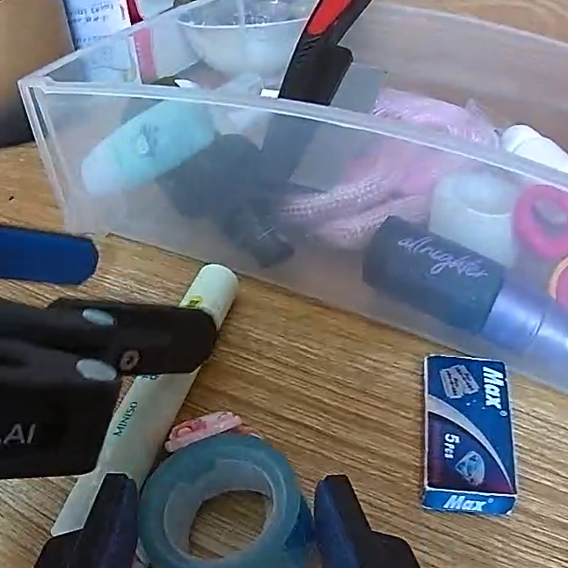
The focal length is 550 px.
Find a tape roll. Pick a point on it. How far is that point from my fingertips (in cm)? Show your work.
Where the fingertips would meet: pixel (226, 508), depth ≈ 12.9 cm
Tape roll: pixel (224, 463), depth ≈ 13.4 cm
Ahead = object depth − fingertip depth = 13.4 − 12.9 = 0.5 cm
Right of the fingertips ≈ 0.0 cm
Down from the fingertips ≈ -1.0 cm
Distance = √(ahead² + right² + down²) = √(0.5² + 0.0² + (-1.0)²) = 1.1 cm
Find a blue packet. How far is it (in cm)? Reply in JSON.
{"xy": [469, 440], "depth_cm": 14.0}
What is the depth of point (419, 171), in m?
0.129
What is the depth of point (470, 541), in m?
0.128
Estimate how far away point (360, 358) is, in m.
0.175
